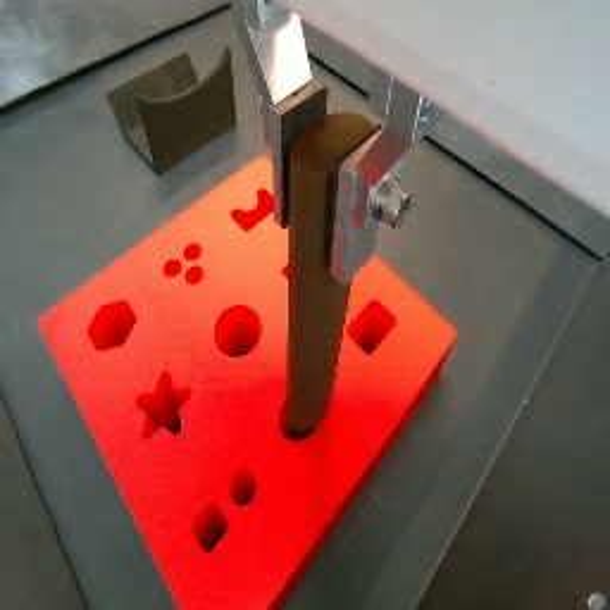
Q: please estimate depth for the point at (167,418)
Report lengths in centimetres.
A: 28
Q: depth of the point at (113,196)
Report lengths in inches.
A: 17
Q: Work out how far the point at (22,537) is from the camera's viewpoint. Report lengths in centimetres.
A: 24
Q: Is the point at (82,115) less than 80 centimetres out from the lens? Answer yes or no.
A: Yes.
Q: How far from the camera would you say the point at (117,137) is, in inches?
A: 19
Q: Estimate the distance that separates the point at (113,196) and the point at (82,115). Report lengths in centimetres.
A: 15
